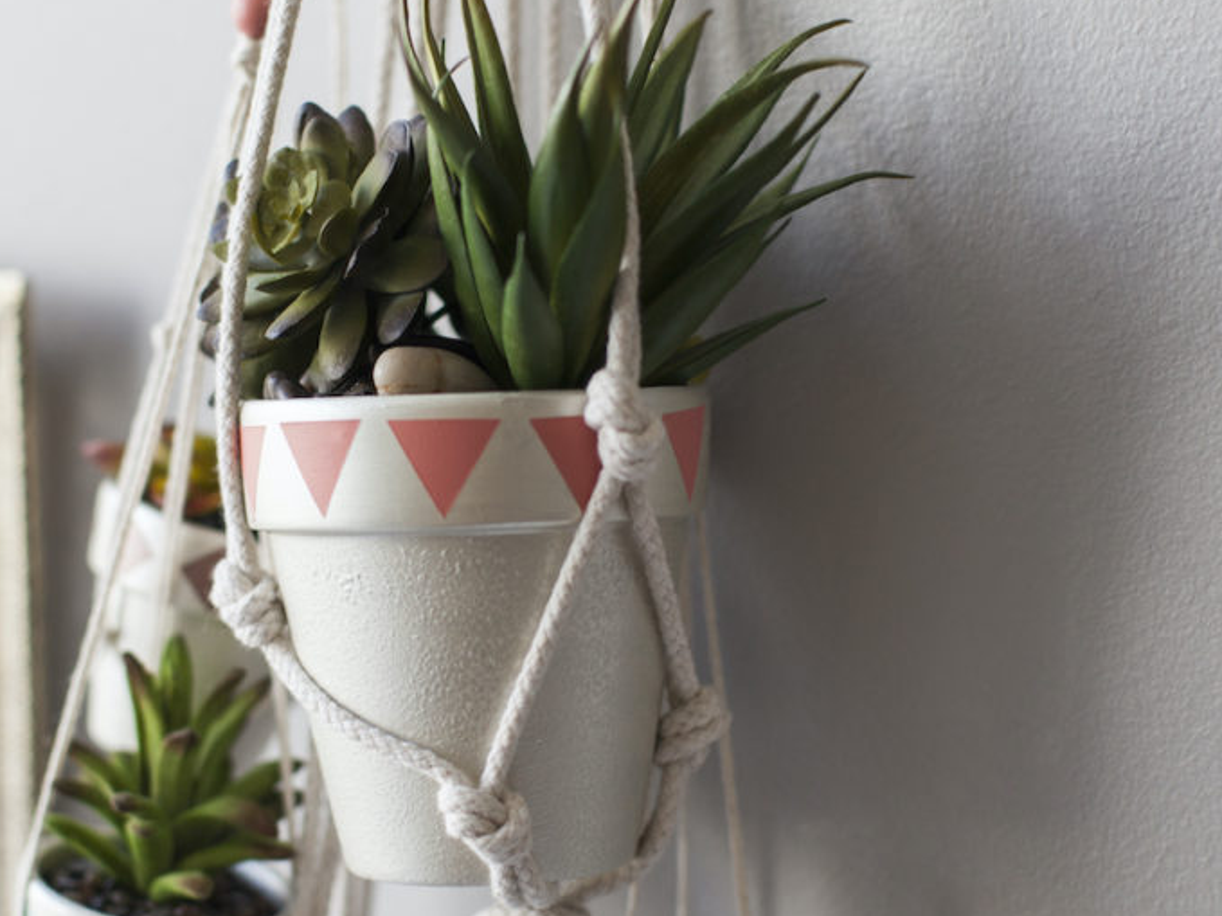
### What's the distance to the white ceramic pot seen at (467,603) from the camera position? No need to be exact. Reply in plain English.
483 mm or so.

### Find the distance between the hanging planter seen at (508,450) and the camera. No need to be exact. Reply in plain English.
Depth: 473 mm.

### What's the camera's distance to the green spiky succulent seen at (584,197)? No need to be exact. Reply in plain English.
About 465 mm from the camera.

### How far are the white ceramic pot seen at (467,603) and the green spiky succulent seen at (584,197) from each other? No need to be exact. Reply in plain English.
Estimated: 97 mm.

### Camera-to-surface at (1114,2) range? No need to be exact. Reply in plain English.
About 508 mm.

